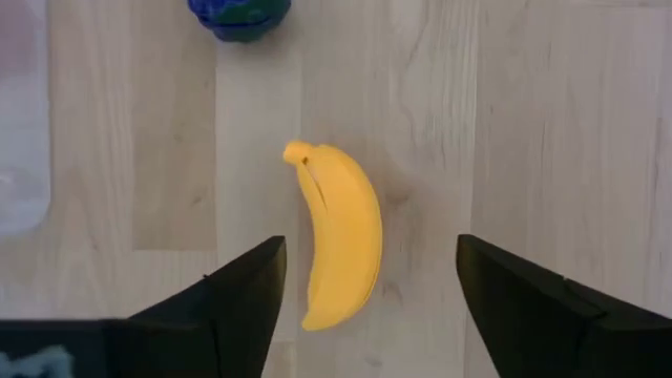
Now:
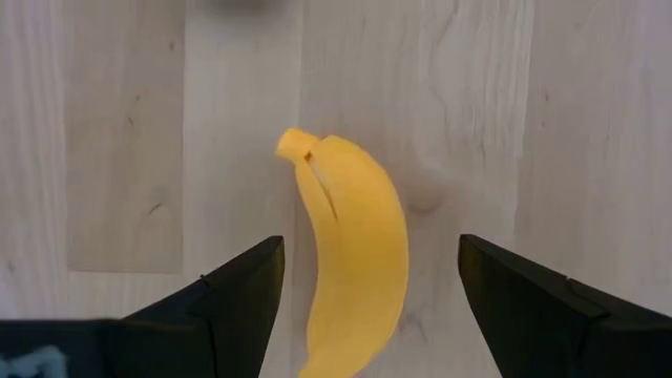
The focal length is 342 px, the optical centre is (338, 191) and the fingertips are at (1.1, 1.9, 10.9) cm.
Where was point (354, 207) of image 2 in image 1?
[339, 200]
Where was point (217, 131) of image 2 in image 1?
[240, 143]
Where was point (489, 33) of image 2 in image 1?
[443, 62]
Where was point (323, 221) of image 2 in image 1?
[318, 210]
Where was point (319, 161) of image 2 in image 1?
[313, 164]
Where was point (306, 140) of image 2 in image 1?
[303, 148]
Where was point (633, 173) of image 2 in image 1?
[567, 171]
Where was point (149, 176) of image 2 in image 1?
[192, 178]
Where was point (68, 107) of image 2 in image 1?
[134, 131]
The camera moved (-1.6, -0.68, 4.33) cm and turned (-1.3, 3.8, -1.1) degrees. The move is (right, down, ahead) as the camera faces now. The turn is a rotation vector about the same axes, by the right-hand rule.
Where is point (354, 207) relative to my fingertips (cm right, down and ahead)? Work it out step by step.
Match in image 1: (339, 200)
Lens distortion: small
Corrected for the turn = (339, 200) rotated by (1.3, -3.8, 1.1) degrees = (316, 192)
Shift in x = 316 - 354 = -38 px
Pixels from centre = 316 - 338 = -22 px
Depth = (focal length * move right - pixels from centre * move ahead) / shift = (342 * (-1.6) - (-22) * 4.33) / (-38) = (-547.2 - (-95.26)) / (-38) = -451.94 / (-38) = 11.9 cm
Right of the camera = (x - centre x) * depth / focal length = (354 - 338) * 11.9 / 342 = 0.6 cm
Down from the camera = (y - centre y) * depth / focal length = (207 - 191) * 11.9 / 342 = 0.6 cm
Offset = (right, down, depth) - fingertips = (0.6, 0.6, 11.9) - (1.1, 1.9, 10.9) = (-0.5, -1.3, 1.0) cm
Between the fingers? maybe
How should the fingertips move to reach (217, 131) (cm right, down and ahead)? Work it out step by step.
Match in image 1: (240, 143)
Lens distortion: small
Corrected for the turn = (240, 143) rotated by (1.3, -3.8, 1.1) degrees = (216, 132)
Shift in x = 216 - 217 = -1 px, too small to triangulate
Depth by eye: about 13.7 cm
Right of the camera = (x - centre x) * depth / focal length = (217 - 338) * 13.7 / 342 = -4.8 cm
Down from the camera = (y - centre y) * depth / focal length = (131 - 191) * 13.7 / 342 = -2.4 cm
Offset = (right, down, depth) - fingertips = (-4.8, -2.4, 13.7) - (1.1, 1.9, 10.9) = (-5.9, -4.3, 2.8) cm
Between the fingers? no
